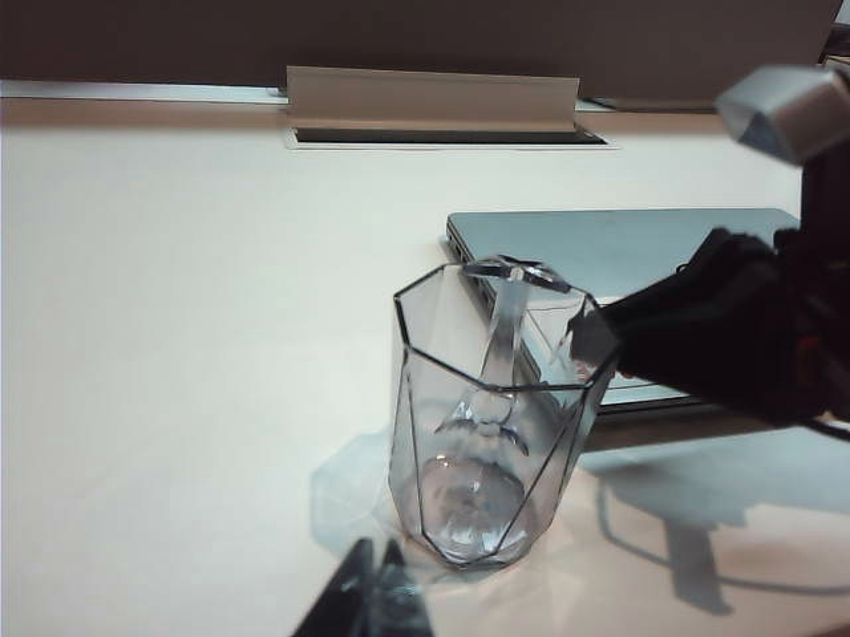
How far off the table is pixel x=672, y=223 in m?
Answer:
Roughly 0.02 metres.
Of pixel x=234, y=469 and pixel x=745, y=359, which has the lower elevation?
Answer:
Pixel x=234, y=469.
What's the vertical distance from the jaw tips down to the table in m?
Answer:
Roughly 0.13 metres.
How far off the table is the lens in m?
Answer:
Roughly 0.22 metres.
